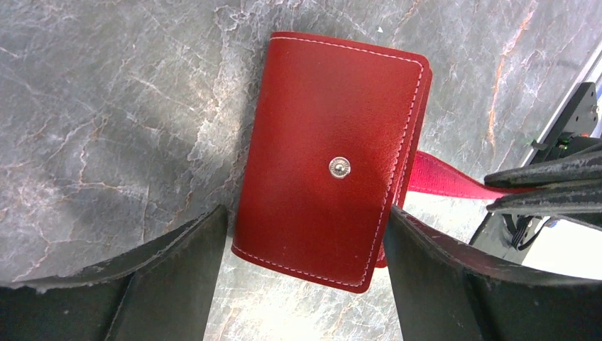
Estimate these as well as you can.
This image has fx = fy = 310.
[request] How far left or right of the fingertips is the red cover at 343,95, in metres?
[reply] 0.018 metres right
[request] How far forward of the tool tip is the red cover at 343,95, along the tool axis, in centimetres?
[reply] 2.3 centimetres
